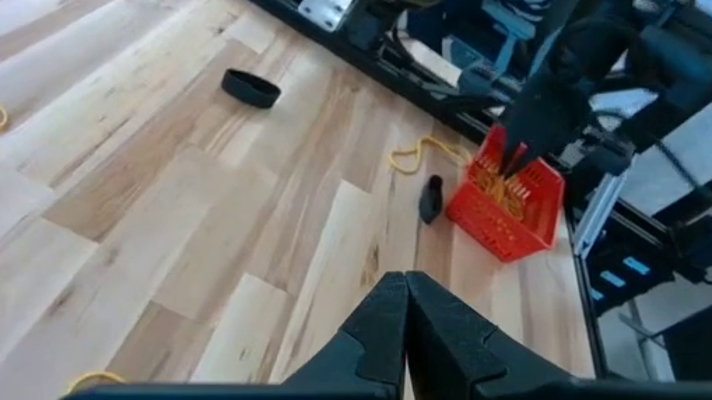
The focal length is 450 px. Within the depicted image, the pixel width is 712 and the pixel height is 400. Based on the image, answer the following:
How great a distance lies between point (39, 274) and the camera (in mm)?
260

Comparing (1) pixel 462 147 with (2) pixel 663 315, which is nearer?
(1) pixel 462 147

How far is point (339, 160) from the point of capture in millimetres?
454

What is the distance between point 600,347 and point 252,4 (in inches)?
21.89

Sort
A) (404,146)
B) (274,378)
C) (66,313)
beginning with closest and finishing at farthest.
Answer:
(66,313), (274,378), (404,146)

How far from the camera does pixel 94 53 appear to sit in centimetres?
38.3

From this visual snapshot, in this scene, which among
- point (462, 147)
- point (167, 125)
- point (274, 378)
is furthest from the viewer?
point (462, 147)

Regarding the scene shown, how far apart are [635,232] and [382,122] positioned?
422 mm

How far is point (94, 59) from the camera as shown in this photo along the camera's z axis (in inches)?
14.90

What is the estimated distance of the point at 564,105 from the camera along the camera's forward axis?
41.4cm

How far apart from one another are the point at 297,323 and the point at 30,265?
16.5 centimetres

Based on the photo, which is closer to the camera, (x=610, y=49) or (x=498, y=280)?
(x=610, y=49)

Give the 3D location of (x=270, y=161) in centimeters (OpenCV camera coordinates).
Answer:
(-7.6, -3.4, 40.6)

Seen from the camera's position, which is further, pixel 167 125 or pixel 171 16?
pixel 171 16

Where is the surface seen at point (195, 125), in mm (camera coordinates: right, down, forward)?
(-136, -63, 389)

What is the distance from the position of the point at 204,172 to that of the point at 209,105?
79 mm

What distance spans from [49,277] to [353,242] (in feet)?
0.720

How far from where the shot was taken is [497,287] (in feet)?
1.487

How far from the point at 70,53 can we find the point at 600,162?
47.2 cm

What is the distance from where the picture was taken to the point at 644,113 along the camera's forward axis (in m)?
0.545

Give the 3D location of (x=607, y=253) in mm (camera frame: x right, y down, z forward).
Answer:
(385, 82, 677)

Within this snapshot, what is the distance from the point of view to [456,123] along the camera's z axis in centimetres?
60.4

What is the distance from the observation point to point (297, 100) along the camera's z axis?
1.573 feet
